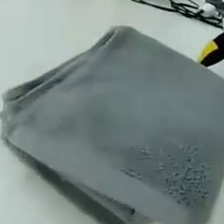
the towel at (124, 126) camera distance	16.2 centimeters
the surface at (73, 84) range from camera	19.3 centimeters
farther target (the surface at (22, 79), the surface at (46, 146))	The surface at (22, 79)
